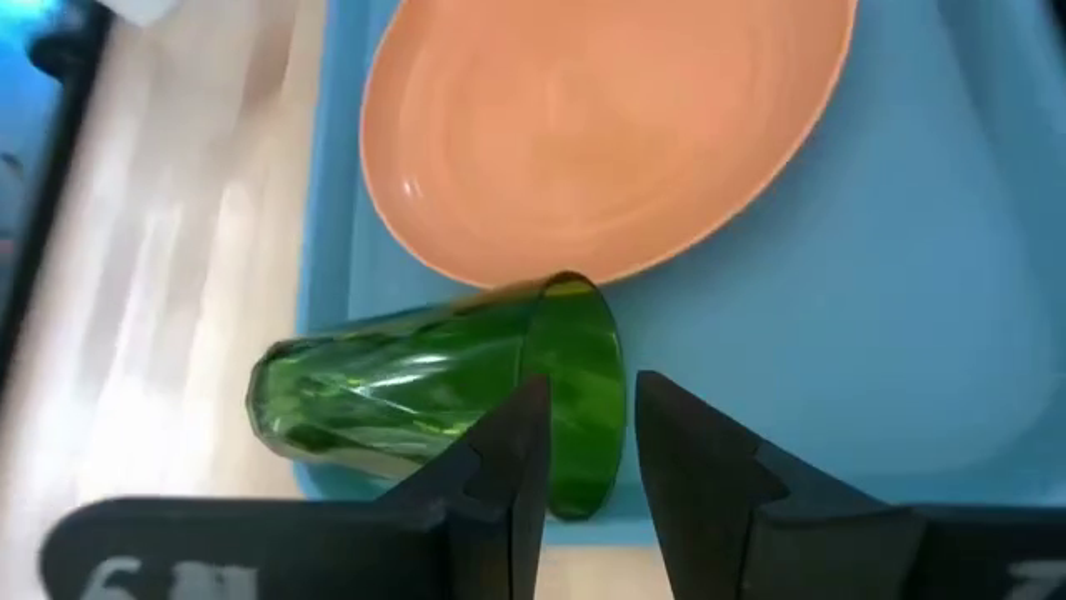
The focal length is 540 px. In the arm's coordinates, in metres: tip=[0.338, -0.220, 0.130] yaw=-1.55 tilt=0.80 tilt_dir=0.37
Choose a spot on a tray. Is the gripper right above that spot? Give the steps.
Tray: at (856, 319)
Where the gripper would land: (675, 468)
Offset right in the picture ≈ 0.082 m
Offset up in the picture ≈ 0.056 m
Picture right, in the arm's axes = (cos(yaw), sin(yaw)) = (cos(-1.55), sin(-1.55)) = (0.021, -1.000)
Picture up, in the arm's axes = (-sin(yaw), cos(yaw)) = (1.000, 0.021)
Move = offset right · picture right + offset up · picture up = 0.082 · (0.021, -1.000) + 0.056 · (1.000, 0.021) = (0.058, -0.081) m
Goal = tip + move = (0.338, -0.220) + (0.058, -0.081) = (0.396, -0.301) m
Length of the move = √(0.058² + (-0.081)²) = 0.100 m
Lined up (within 0.02 m)? 0.100 ≥ 0.02, so no
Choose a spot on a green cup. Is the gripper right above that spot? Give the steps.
Green cup: at (372, 392)
Where the gripper would land: (675, 468)
Offset right in the picture ≈ -0.112 m
Offset up in the picture ≈ 0.028 m
Picture right, in the arm's axes = (cos(yaw), sin(yaw)) = (cos(-1.55), sin(-1.55)) = (0.021, -1.000)
Picture up, in the arm's axes = (-sin(yaw), cos(yaw)) = (1.000, 0.021)
Move = offset right · picture right + offset up · picture up = -0.112 · (0.021, -1.000) + 0.028 · (1.000, 0.021) = (0.026, 0.113) m
Goal = tip + move = (0.338, -0.220) + (0.026, 0.113) = (0.364, -0.107) m
Length of the move = √(0.026² + 0.113²) = 0.116 m
Lined up (within 0.02 m)? 0.116 ≥ 0.02, so no
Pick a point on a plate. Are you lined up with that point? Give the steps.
Plate: at (583, 124)
Where the gripper would land: (675, 468)
Offset right in the picture ≈ -0.030 m
Offset up in the picture ≈ 0.185 m
Picture right, in the arm's axes = (cos(yaw), sin(yaw)) = (cos(-1.55), sin(-1.55)) = (0.021, -1.000)
Picture up, in the arm's axes = (-sin(yaw), cos(yaw)) = (1.000, 0.021)
Move = offset right · picture right + offset up · picture up = -0.030 · (0.021, -1.000) + 0.185 · (1.000, 0.021) = (0.184, 0.034) m
Goal = tip + move = (0.338, -0.220) + (0.184, 0.034) = (0.522, -0.186) m
Length of the move = √(0.184² + 0.034²) = 0.187 m
Lined up (within 0.02 m)? 0.187 ≥ 0.02, so no
